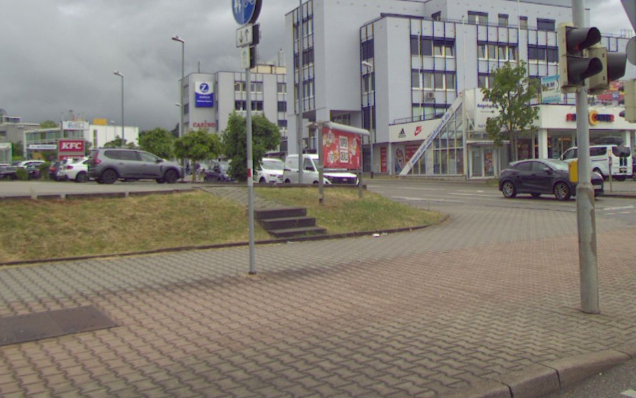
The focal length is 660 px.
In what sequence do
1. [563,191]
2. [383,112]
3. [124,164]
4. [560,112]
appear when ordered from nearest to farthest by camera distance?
[563,191]
[124,164]
[560,112]
[383,112]

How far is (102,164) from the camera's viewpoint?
29852mm

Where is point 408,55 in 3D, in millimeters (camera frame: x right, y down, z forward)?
(8155, -12402, 58882)

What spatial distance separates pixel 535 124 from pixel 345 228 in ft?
91.4

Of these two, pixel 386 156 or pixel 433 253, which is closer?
pixel 433 253

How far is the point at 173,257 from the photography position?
9.10m

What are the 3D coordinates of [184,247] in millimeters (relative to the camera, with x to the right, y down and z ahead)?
(-1994, 684, 9951)

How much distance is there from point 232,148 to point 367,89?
37849mm

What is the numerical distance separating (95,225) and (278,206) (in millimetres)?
3138

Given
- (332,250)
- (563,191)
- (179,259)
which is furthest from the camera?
(563,191)

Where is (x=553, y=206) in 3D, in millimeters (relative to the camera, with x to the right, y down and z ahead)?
(7150, 202, 20189)

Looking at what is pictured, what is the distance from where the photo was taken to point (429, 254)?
9.39 metres

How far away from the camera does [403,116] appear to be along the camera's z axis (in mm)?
58863

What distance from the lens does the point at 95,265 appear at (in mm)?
8517

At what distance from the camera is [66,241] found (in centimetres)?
962

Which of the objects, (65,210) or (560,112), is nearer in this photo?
(65,210)

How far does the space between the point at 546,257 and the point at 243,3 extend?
5.19m

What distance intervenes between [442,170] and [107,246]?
3852cm

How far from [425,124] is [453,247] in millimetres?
44170

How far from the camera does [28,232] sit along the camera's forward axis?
31.4 ft

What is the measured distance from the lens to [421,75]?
54.5 metres

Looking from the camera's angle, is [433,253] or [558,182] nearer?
[433,253]

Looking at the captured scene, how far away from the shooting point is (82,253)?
9.36 m
